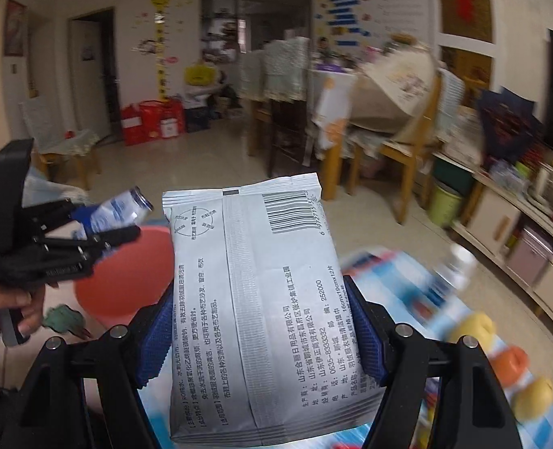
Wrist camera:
The camera's distance to point <285, 21> comes out to 4.00 m.
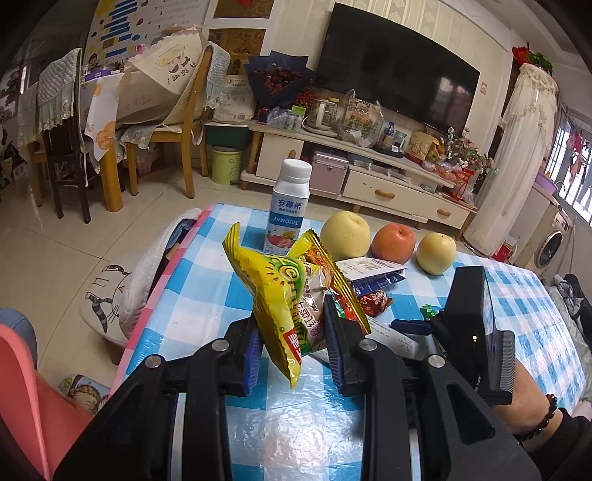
The camera's distance to point <448, 212> comes out to 1.45 m.
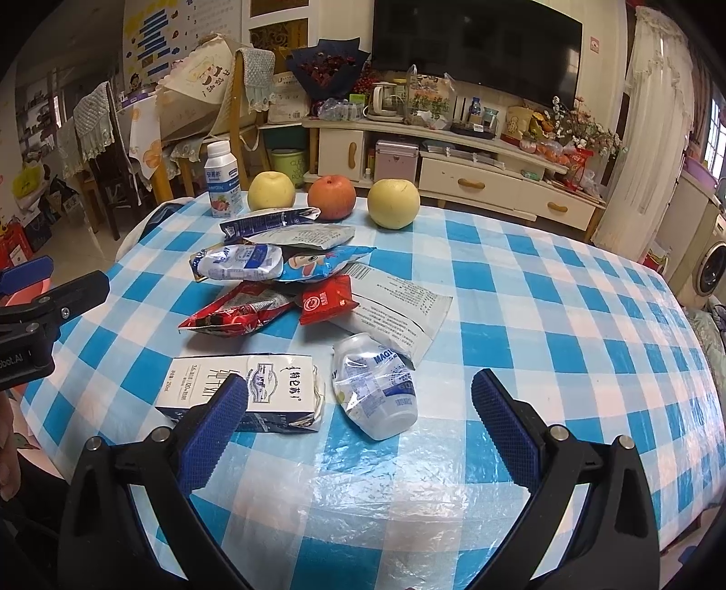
The camera's distance to point <228, 381> comes out to 0.10 m.
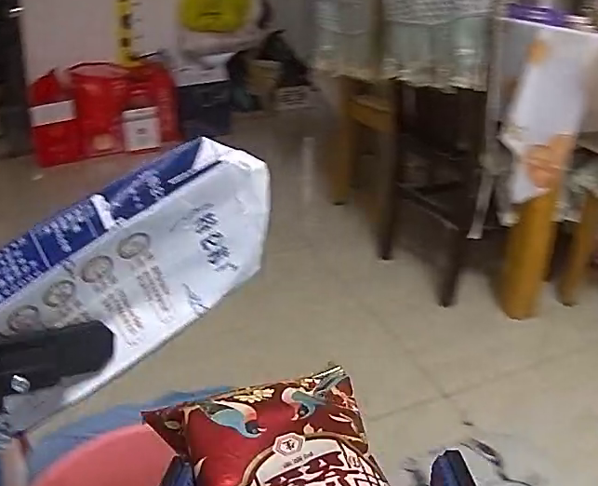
The camera's distance to point <499, 149> comes out to 1.29 m.
